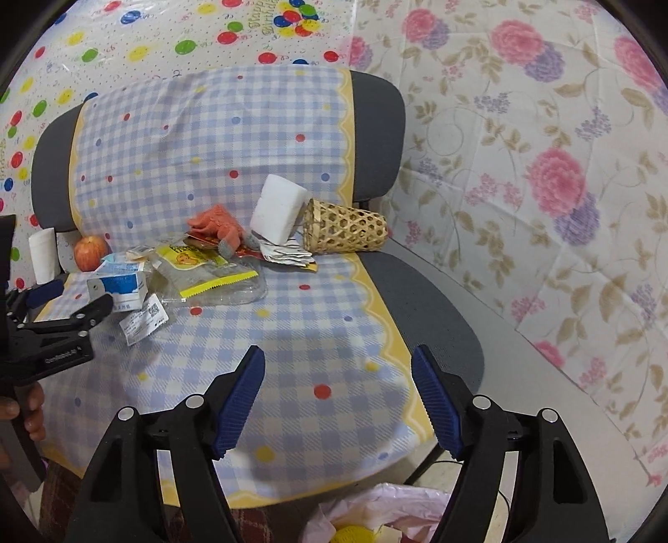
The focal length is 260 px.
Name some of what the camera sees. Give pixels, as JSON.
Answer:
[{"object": "pink trash bag", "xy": [401, 510]}]

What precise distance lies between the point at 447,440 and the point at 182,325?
0.277 m

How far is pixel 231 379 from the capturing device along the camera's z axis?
0.087m

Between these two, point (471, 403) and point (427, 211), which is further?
point (427, 211)

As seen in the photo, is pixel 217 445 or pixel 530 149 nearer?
pixel 217 445

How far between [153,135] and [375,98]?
403 millimetres

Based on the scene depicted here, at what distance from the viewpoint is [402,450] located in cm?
19.2

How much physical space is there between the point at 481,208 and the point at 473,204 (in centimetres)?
2.0

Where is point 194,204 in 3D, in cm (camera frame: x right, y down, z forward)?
(-25.1, -14.1, 38.9)

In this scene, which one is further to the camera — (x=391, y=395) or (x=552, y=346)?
(x=552, y=346)

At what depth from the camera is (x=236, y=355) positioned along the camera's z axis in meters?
0.235

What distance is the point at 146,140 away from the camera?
290 mm

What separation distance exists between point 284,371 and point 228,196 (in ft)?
1.065

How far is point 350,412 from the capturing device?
20.3cm

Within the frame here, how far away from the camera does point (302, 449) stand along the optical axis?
176 millimetres

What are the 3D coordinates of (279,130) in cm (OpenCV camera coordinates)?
(-9.7, -26.2, 37.5)

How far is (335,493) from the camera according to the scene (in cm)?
27.9

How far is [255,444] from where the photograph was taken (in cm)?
17.1
